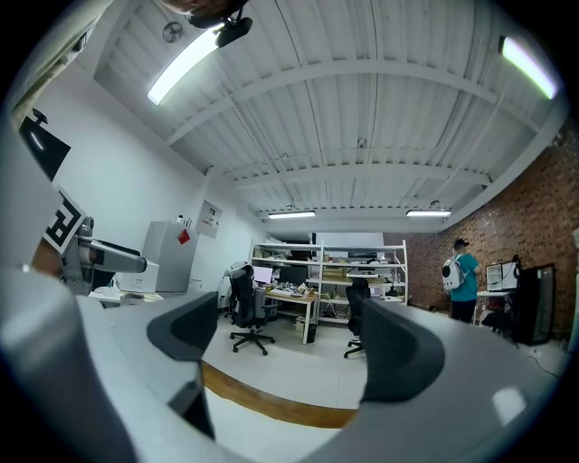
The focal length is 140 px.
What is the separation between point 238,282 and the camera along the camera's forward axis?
51.37 inches

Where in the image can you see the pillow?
(263, 435)
